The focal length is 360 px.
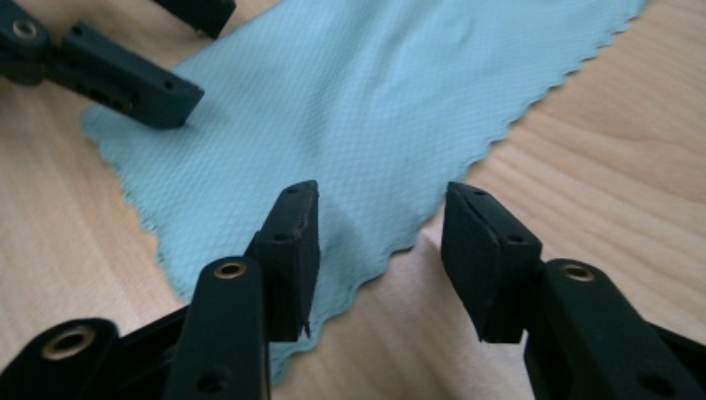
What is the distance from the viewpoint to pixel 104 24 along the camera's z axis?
0.176 m

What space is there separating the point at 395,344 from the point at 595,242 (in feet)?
0.233

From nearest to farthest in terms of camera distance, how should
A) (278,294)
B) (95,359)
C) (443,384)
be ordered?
(95,359) < (278,294) < (443,384)

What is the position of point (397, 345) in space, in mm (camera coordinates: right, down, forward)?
(12, 40, 99)

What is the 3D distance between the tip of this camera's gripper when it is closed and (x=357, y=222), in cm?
0.9

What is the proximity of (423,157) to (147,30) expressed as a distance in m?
0.147

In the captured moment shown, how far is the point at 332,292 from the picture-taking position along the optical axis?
0.347 feet

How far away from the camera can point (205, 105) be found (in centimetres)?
14.5

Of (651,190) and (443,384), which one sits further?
(651,190)

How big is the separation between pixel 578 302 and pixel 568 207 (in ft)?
0.233

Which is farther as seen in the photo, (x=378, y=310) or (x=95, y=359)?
(x=378, y=310)

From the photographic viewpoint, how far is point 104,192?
0.415 ft

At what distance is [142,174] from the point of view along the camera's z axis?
13.0 cm

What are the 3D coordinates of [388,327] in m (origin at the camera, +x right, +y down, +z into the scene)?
(0.010, 0.036, 0.102)

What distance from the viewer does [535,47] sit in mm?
159

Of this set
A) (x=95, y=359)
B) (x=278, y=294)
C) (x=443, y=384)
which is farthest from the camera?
(x=443, y=384)

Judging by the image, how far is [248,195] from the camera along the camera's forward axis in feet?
0.395

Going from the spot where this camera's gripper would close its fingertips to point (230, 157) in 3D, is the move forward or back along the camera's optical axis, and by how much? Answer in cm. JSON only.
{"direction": "forward", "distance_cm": 2.0}

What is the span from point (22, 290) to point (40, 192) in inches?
1.44

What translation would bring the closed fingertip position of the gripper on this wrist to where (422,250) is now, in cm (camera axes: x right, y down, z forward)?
(1.3, 0.9, 0.1)

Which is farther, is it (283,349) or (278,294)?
(283,349)

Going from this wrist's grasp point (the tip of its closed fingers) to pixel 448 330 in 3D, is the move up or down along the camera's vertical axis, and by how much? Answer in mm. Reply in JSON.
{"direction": "down", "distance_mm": 30}

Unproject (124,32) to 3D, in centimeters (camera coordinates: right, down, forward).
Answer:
(-11.0, -8.0, 17.3)

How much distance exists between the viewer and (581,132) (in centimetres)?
13.6

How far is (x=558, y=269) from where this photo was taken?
0.068 m

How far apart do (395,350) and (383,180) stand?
0.055 metres

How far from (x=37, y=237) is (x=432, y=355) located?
0.428 feet
